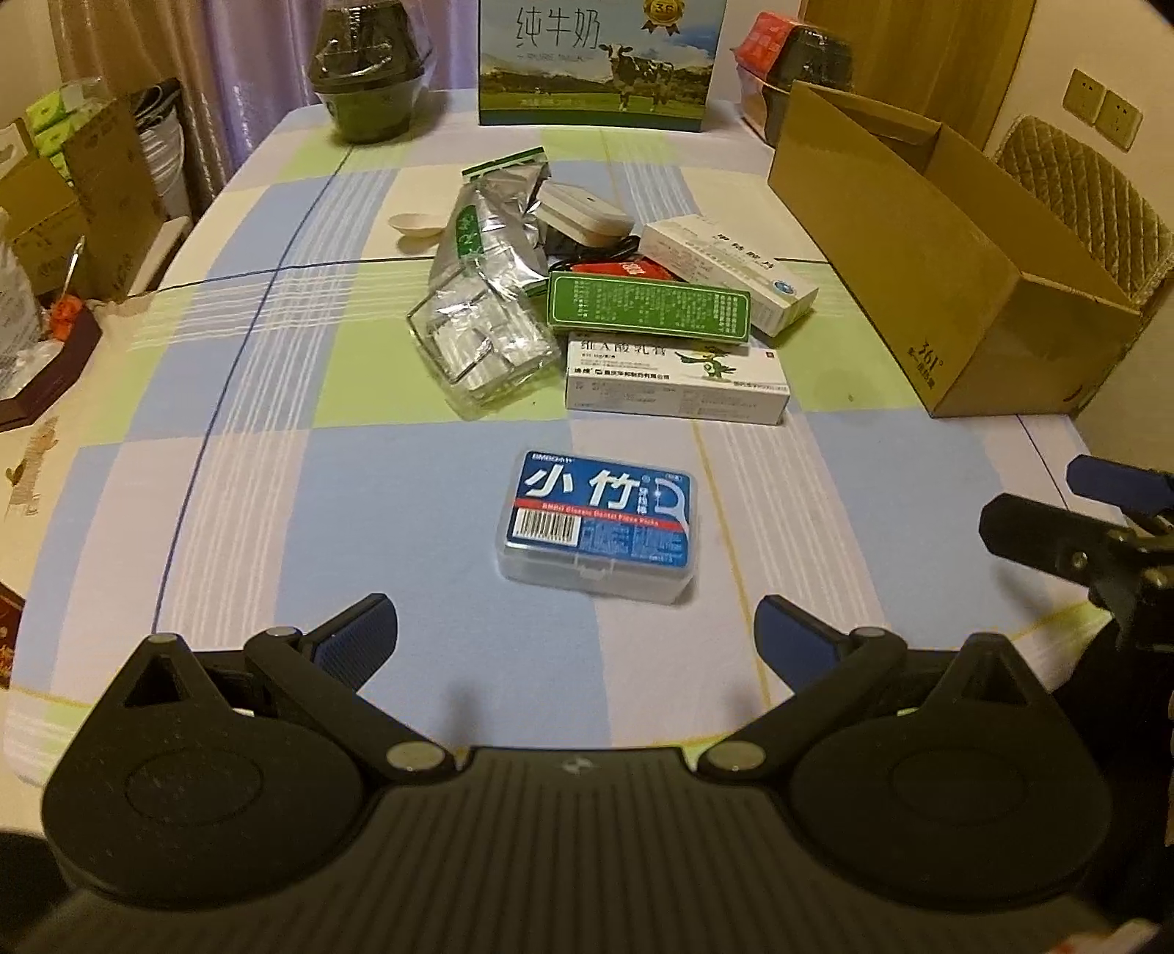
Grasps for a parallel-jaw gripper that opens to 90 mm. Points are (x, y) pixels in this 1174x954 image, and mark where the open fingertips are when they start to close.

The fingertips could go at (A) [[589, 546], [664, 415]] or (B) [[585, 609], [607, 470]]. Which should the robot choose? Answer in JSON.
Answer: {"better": "B", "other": "finger_hits_object"}

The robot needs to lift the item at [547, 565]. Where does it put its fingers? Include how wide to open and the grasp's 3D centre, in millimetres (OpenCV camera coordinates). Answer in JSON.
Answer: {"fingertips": [[656, 638], [699, 476]], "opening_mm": 89, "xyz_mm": [47, 39, 249]}

